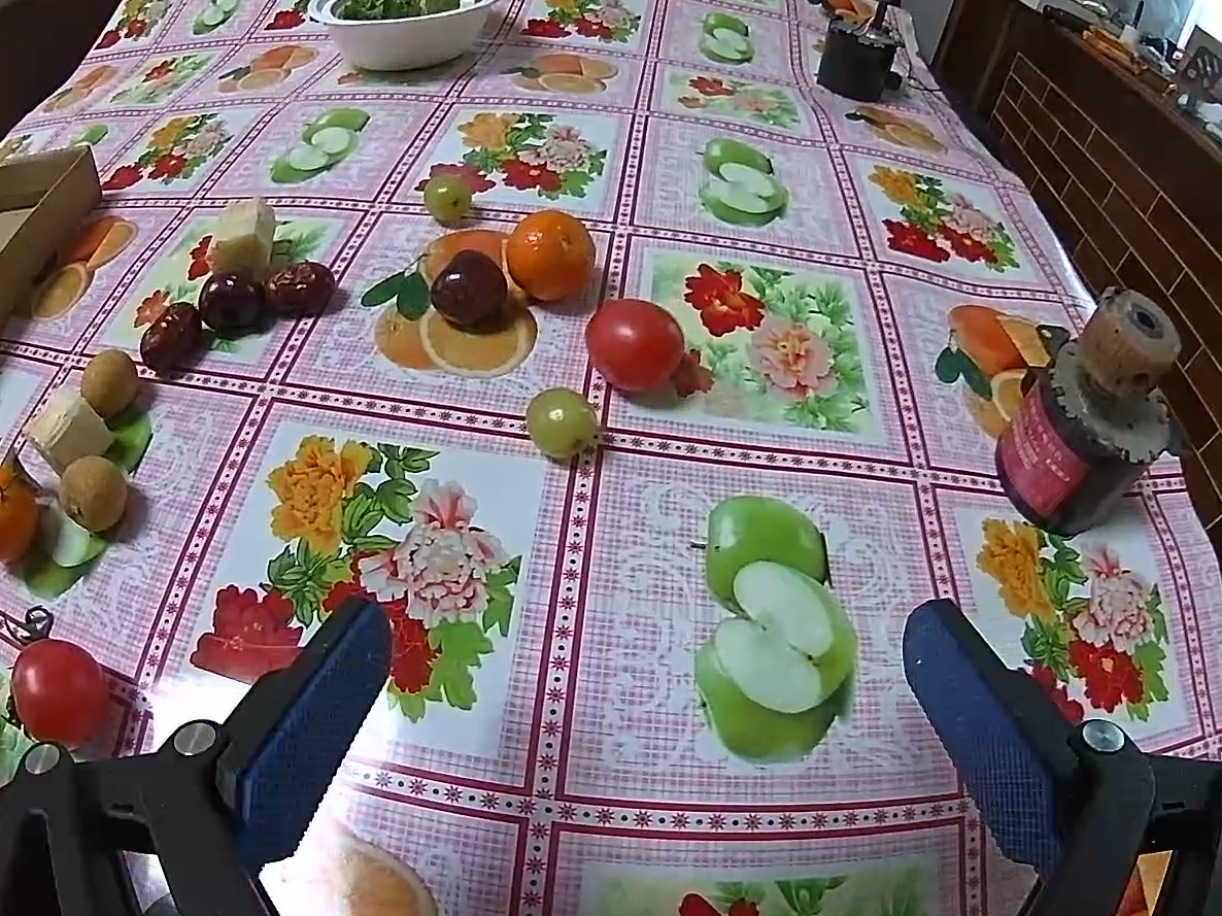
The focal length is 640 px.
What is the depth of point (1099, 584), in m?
0.195
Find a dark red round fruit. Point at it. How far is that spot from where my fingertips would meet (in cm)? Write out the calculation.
Where the fingertips would meet: pixel (650, 597), depth ~ 12.9 cm
Dark red round fruit: pixel (636, 342), depth ~ 21.5 cm
Forward = object depth - fingertip depth = 21.5 - 12.9 = 8.6 cm
Right of the fingertips ~ -0.4 cm
Down from the fingertips ~ -6.4 cm
Straight-line distance = sqrt(forward**2 + right**2 + down**2) = sqrt(8.6**2 + (-0.4)**2 + (-6.4)**2) = 10.7 cm
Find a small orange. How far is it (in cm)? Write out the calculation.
Location: (550, 244)
Edges: (509, 273), (589, 237)
Size in pixels = sqrt((589 - 509)**2 + (273 - 237)**2) = 88 px
True size ~ 3.4 cm
Distance from the camera = focal length * true size / size in pixels = 640 * 3.4 / 88 = 24.7 cm
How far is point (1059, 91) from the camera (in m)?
0.848
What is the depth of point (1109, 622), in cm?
18.5
